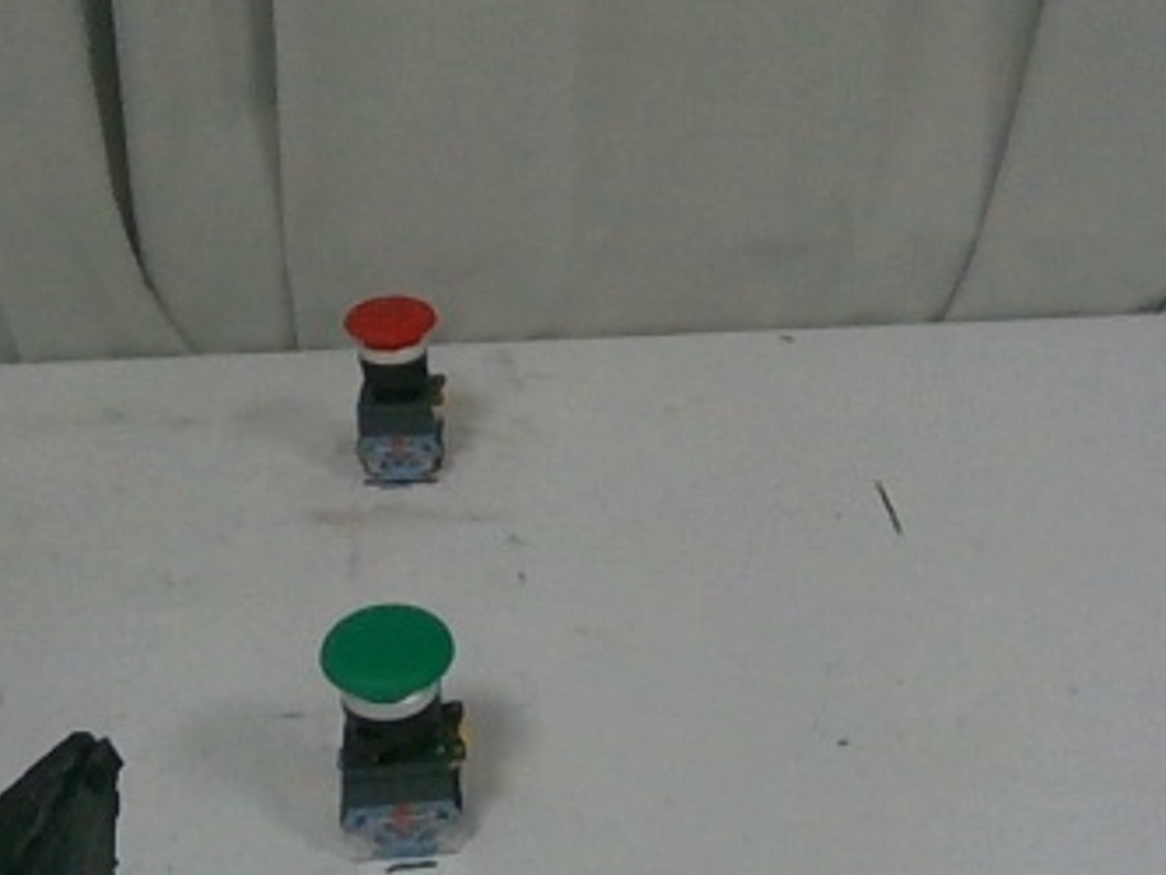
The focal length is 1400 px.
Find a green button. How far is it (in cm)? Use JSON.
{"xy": [390, 652], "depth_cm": 39.1}
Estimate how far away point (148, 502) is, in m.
0.60
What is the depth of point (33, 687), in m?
0.50
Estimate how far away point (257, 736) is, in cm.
47.6
